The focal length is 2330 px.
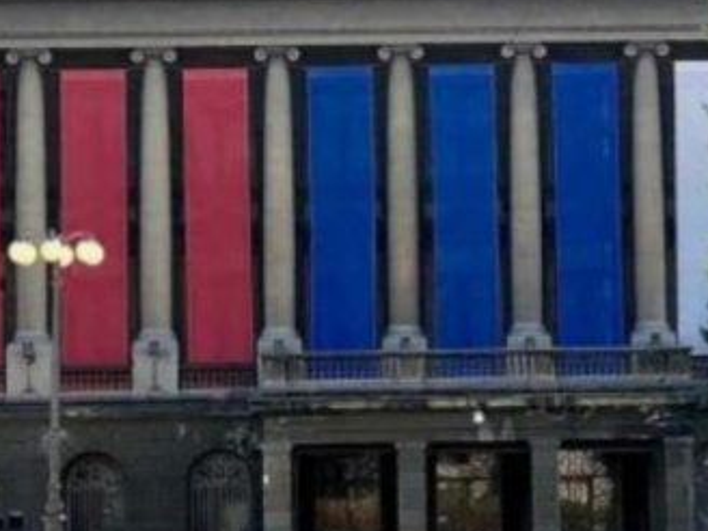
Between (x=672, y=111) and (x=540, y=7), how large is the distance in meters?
5.23

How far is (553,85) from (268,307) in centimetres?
1122

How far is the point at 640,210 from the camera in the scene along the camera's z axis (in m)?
71.5

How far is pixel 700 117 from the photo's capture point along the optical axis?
71616 mm

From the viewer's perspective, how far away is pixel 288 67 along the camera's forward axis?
72.6 m

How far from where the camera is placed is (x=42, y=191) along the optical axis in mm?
71632

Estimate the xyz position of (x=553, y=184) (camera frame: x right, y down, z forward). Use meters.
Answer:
(6.18, -2.50, 71.89)

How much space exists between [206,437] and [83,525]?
446cm

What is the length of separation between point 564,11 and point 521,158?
4.87 meters

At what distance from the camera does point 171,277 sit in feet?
235

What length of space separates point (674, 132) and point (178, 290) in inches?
634

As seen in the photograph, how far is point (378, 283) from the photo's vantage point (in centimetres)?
7171

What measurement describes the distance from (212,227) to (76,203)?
4.22 meters

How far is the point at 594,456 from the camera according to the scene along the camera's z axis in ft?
221

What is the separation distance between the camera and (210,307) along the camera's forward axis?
71.2 meters

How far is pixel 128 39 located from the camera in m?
72.4

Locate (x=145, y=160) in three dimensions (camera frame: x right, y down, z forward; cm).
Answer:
(-641, -322, 7185)

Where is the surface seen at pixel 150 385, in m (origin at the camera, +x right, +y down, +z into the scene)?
(-6.13, 3.60, 70.25)
